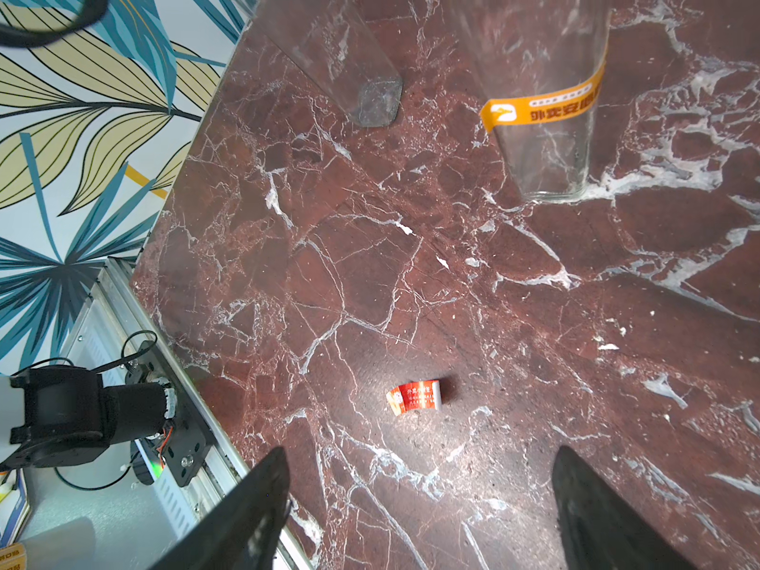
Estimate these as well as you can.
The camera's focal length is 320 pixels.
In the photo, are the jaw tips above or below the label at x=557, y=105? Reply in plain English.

In the photo, the jaw tips are below the label at x=557, y=105.

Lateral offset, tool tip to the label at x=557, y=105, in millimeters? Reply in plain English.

The arm's lateral step to align the jaws with the label at x=557, y=105 is 64 mm right.

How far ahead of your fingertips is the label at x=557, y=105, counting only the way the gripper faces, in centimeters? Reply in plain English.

The forward offset of the label at x=557, y=105 from the gripper's fingertips along the approach axis is 10.7 cm.

